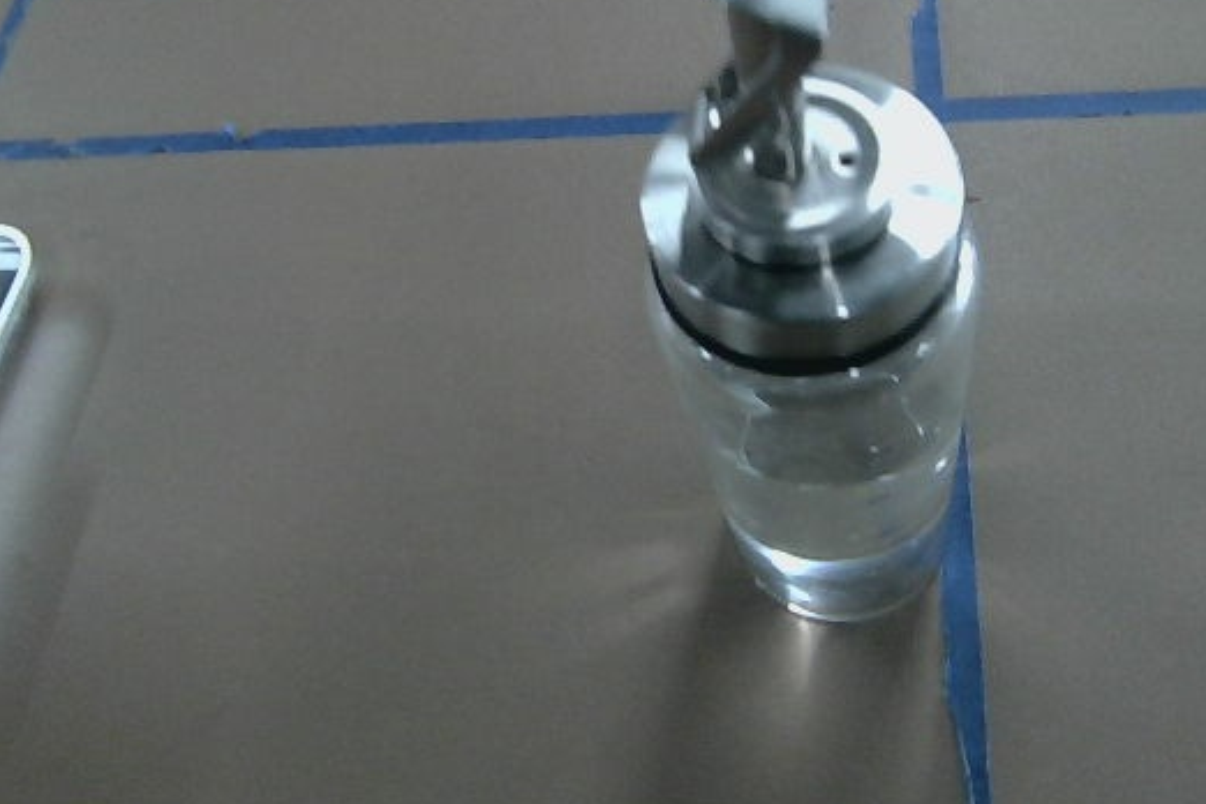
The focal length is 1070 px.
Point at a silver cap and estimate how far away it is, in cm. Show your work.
Pixel: (802, 202)
Edge pixels: (666, 136), (961, 214)
Apparent size = sqrt((961 - 666)**2 + (214 - 136)**2) = 305 px
Physical size ~ 4.9 cm
Distance = focal length * physical size / apparent size = 1070 * 4.9 / 305 = 17.2 cm
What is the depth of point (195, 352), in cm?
37.2
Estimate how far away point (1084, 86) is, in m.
0.371
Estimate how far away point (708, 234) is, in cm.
16.6
